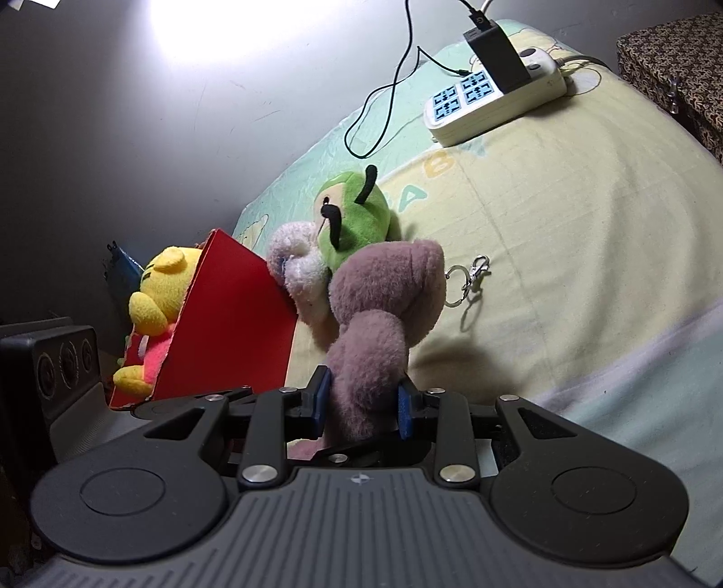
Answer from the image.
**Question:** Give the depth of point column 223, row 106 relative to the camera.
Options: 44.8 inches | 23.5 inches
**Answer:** 23.5 inches

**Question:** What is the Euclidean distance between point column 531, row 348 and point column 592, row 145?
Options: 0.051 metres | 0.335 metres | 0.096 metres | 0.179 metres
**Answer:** 0.179 metres

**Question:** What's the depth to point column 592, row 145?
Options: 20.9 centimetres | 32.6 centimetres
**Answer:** 20.9 centimetres

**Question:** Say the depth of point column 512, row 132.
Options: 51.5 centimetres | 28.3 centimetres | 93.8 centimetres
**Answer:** 28.3 centimetres

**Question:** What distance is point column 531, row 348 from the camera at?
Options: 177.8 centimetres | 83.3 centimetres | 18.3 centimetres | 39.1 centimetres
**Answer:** 18.3 centimetres

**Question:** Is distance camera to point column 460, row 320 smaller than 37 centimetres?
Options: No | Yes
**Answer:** Yes

